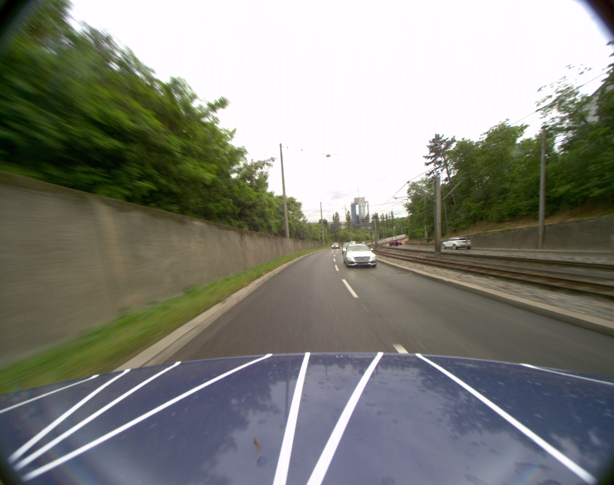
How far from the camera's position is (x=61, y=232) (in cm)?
327

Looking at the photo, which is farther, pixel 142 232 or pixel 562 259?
pixel 562 259

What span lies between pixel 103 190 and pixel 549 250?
30930mm

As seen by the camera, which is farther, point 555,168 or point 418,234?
point 418,234

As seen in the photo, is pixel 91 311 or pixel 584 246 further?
pixel 584 246

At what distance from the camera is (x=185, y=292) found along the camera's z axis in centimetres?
579

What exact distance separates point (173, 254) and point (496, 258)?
1684 cm

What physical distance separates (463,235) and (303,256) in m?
27.2

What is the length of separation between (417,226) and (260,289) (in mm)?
57908

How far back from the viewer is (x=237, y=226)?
14237mm

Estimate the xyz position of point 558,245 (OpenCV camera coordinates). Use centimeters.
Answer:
(2295, 4, 1976)

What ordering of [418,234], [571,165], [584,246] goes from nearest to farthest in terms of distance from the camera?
[584,246], [571,165], [418,234]

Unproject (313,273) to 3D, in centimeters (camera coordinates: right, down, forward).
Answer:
(31, 155, 1156)

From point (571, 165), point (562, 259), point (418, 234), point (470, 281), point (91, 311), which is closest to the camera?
point (91, 311)

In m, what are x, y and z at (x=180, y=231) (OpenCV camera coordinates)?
(-3.67, -0.40, 6.20)

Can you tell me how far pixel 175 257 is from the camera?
5804mm

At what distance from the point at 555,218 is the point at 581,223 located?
12.4ft

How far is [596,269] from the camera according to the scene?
841 centimetres

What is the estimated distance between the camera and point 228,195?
525 inches

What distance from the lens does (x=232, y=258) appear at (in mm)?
9577

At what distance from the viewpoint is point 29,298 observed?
2.77m

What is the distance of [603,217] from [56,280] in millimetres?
29956

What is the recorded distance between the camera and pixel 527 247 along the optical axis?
74.2ft
